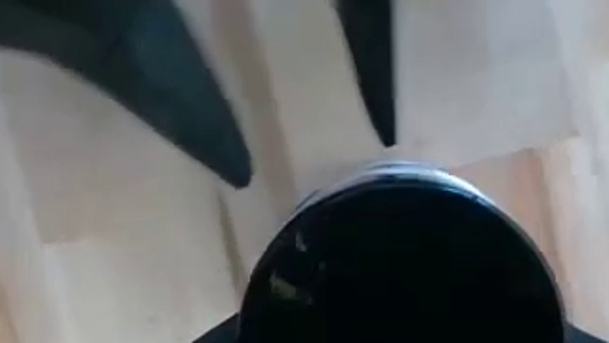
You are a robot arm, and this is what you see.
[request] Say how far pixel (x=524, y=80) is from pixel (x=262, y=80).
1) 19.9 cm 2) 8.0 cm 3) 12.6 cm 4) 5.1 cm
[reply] 2
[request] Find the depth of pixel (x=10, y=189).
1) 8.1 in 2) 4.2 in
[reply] 1
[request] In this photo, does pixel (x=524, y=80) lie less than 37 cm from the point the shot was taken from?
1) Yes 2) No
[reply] 1
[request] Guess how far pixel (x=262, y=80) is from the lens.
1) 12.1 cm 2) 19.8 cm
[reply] 2
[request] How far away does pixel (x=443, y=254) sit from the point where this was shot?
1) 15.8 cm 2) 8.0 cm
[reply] 2
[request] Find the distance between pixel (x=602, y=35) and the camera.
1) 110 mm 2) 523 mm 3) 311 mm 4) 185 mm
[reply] 4
